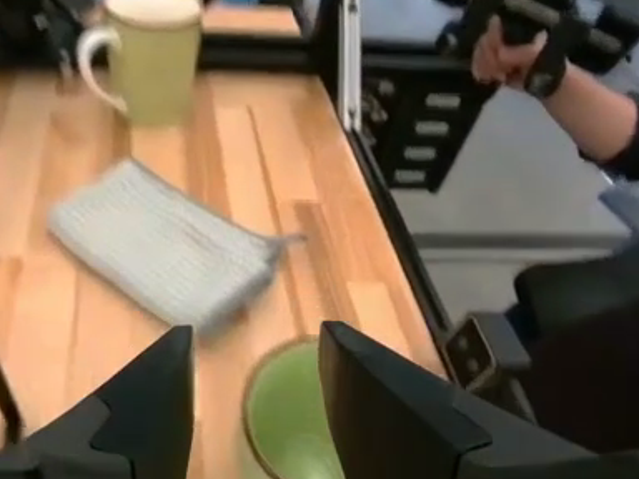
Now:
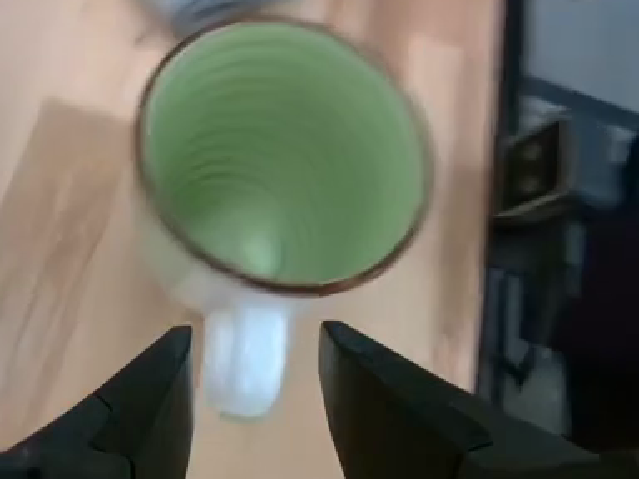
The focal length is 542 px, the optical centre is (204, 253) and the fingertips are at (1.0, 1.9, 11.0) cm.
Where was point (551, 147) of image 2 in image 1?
[474, 336]
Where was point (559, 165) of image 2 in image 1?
[485, 348]
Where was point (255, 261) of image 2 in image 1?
out of view
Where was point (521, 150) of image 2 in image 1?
[456, 342]
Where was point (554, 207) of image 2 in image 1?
[496, 375]
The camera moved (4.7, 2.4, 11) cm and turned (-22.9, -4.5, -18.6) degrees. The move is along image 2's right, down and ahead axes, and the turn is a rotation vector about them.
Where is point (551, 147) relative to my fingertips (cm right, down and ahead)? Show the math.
Match in image 1: (474, 336)
Lens distortion: too large to triangulate
Depth ≈ 25.3 cm
Right of the camera ≈ 16.4 cm
Down from the camera ≈ -5.0 cm
Offset = (right, down, depth) - fingertips = (16.4, -5.0, 25.3) - (1.0, 1.9, 11.0) = (15.4, -6.9, 14.3) cm
Between the fingers? no
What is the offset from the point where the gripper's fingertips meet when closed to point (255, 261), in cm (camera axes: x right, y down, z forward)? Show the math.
Match in image 1: out of view, so can't triangulate
Depth ≈ 24.2 cm
Right of the camera = (x - centre x) · depth / focal length = (255 - 204) · 24.2 / 542 = 2.3 cm
Down from the camera = (y - centre y) · depth / focal length = (261 - 253) · 24.2 / 542 = 0.4 cm
Offset = (right, down, depth) - fingertips = (2.3, 0.4, 24.2) - (1.0, 1.9, 11.0) = (1.3, -1.5, 13.2) cm
Between the fingers? no
